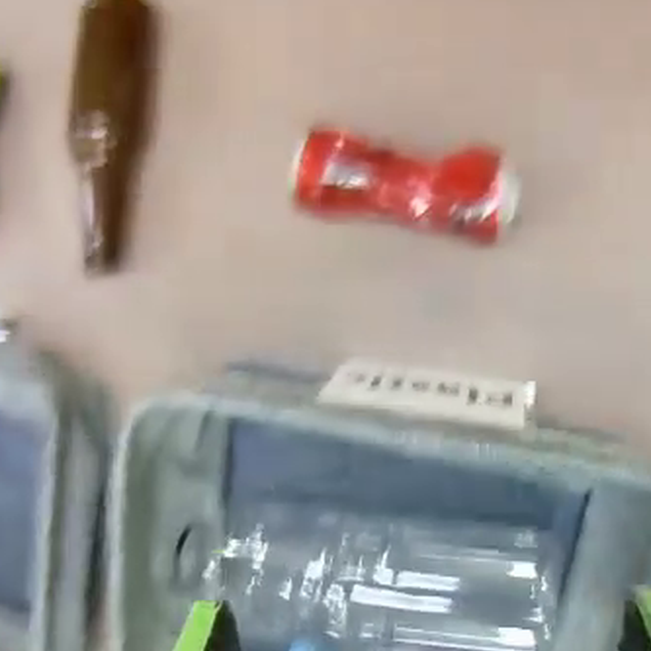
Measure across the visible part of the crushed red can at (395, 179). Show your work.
Physical size ≈ 12.6 cm
Opposite edges: (294, 162), (517, 200)
Apparent size = √((517 − 294)² + (200 − 162)²) = 226 px
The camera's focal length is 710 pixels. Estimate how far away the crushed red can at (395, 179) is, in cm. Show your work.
Distance from the camera = focal length × physical size ÷ apparent size = 710 × 12.6 ÷ 226 = 39.6 cm
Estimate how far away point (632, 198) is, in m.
0.401
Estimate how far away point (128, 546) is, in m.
0.351
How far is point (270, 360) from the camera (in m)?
0.436
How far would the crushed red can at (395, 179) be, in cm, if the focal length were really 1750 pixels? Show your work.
Distance from the camera = focal length × physical size ÷ apparent size = 1750 × 12.6 ÷ 226 = 97.6 cm
